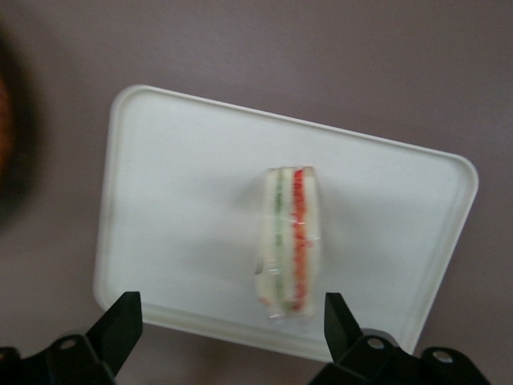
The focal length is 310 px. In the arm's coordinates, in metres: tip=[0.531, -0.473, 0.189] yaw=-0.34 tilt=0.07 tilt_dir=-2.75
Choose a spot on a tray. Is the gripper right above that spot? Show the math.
Tray: pixel (177, 208)
Spot straight below the gripper: (255, 209)
Error right in the picture ≈ -0.086 m
Error up in the picture ≈ 0.001 m
Picture right, in the arm's axes = (cos(yaw), sin(yaw)) = (cos(-0.34), sin(-0.34)) = (0.943, -0.333)
Picture up, in the arm's axes = (-sin(yaw), cos(yaw)) = (0.333, 0.943)
Move = error right × picture right + error up × picture up = -0.086 × (0.943, -0.333) + 0.001 × (0.333, 0.943) = (-0.081, 0.030) m
New position = tip + move = (0.531, -0.473) + (-0.081, 0.030) = (0.450, -0.443) m
Length of the move = √((-0.081)² + 0.030²) = 0.086 m
Lined up (within 0.02 m)? 0.086 ≥ 0.02, so no
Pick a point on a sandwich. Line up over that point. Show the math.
Sandwich: pixel (288, 241)
Spot straight below the gripper: (255, 209)
Error right in the picture ≈ 0.034 m
Error up in the picture ≈ -0.015 m
Picture right, in the arm's axes = (cos(yaw), sin(yaw)) = (cos(-0.34), sin(-0.34)) = (0.943, -0.333)
Picture up, in the arm's axes = (-sin(yaw), cos(yaw)) = (0.333, 0.943)
Move = error right × picture right + error up × picture up = 0.034 × (0.943, -0.333) + (-0.015) × (0.333, 0.943) = (0.027, -0.025) m
New position = tip + move = (0.531, -0.473) + (0.027, -0.025) = (0.558, -0.498) m
Length of the move = √(0.027² + (-0.025)²) = 0.037 m
Lined up before the move (within 0.02 m)? 0.037 ≥ 0.02, so no
